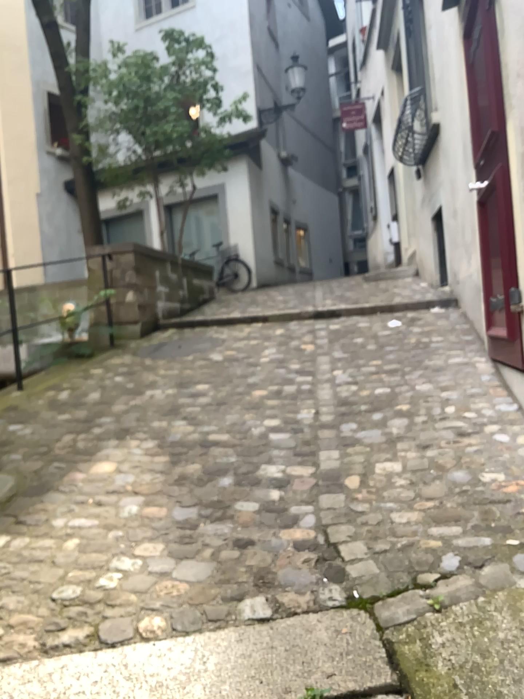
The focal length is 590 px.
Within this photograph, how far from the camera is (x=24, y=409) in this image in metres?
3.41

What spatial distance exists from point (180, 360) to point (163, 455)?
1684 millimetres

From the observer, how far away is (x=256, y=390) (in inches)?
133

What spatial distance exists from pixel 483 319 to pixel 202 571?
222 centimetres

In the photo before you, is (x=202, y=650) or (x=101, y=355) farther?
(x=101, y=355)

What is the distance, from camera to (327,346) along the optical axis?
4281 millimetres

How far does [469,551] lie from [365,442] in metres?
0.88

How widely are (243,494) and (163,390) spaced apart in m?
1.46

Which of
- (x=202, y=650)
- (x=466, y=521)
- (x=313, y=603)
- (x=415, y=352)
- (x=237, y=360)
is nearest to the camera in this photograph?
(x=202, y=650)

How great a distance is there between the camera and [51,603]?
63.5 inches

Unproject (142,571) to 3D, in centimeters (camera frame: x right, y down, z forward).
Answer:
(-35, 68, 174)

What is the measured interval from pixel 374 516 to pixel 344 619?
19.9 inches

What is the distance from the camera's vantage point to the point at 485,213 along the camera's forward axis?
9.28 ft

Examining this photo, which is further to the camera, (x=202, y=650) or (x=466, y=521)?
(x=466, y=521)

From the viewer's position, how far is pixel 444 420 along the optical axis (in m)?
2.59

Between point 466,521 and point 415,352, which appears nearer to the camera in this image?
point 466,521

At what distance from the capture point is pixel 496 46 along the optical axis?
2.24m

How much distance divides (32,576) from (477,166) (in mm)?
2476

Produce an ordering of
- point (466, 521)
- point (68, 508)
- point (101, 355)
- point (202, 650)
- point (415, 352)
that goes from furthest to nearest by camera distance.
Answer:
point (101, 355), point (415, 352), point (68, 508), point (466, 521), point (202, 650)

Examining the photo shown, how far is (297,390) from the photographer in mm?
3316

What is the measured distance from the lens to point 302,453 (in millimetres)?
2488

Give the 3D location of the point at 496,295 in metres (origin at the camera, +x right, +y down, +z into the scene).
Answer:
(1.17, -0.23, 2.93)

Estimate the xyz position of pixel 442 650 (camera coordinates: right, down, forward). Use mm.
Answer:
(408, 693, 1330)
